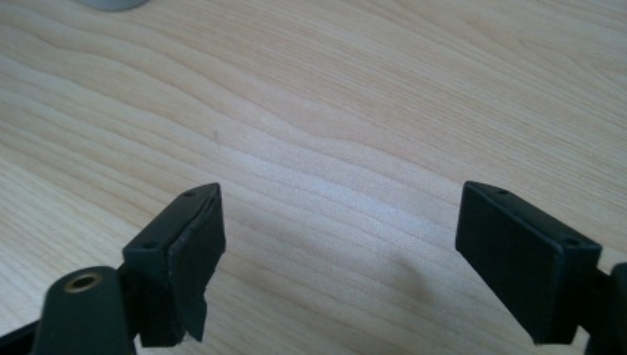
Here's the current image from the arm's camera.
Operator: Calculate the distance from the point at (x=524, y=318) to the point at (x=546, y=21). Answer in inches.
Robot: They're about 7.5 inches apart.
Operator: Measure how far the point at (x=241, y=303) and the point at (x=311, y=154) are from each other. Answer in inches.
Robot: roughly 2.5 inches
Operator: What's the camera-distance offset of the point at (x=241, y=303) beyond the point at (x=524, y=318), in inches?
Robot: By about 1.5 inches.
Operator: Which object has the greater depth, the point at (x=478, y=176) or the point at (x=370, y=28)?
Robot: I'd go with the point at (x=370, y=28).
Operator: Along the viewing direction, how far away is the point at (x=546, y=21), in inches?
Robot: Around 7.3 inches.
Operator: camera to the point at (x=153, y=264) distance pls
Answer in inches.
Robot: The depth is 2.4 inches.
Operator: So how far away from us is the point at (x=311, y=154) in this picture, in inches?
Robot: Estimated at 5.4 inches.
